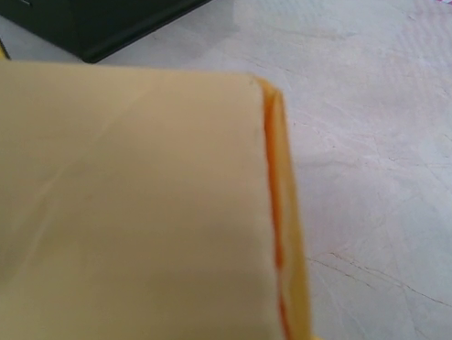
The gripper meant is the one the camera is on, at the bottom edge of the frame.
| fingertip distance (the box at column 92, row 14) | 19.2 centimetres |
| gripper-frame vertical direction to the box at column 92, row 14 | up |
